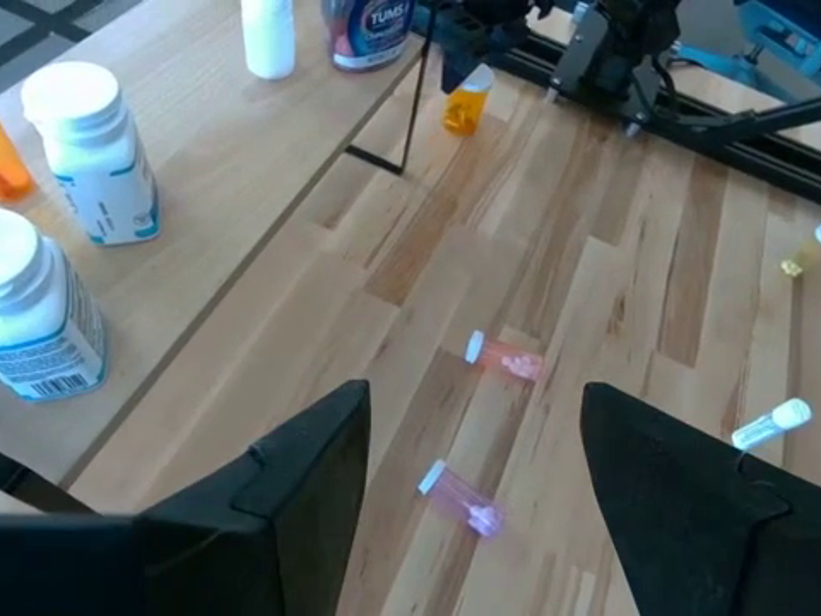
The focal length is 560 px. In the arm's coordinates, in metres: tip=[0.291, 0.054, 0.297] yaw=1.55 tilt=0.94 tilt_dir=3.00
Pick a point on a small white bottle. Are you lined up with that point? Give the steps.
Small white bottle: at (77, 112)
Going straight down, the gripper lands at: (374, 594)
Offset right in the picture ≈ -0.158 m
Offset up in the picture ≈ 0.163 m
Picture right, in the arm's axes = (cos(yaw), sin(yaw)) = (cos(1.55), sin(1.55)) = (0.021, 1.000)
Picture up, in the arm's axes = (-sin(yaw), cos(yaw)) = (-1.000, 0.021)
Move = offset right · picture right + offset up · picture up = -0.158 · (0.021, 1.000) + 0.163 · (-1.000, 0.021) = (-0.166, -0.155) m
Goal = tip + move = (0.291, 0.054) + (-0.166, -0.155) = (0.125, -0.101) m
Distance to move = √((-0.166)² + (-0.155)²) = 0.227 m
Lined up (within 0.02 m)? 0.227 ≥ 0.02, so no
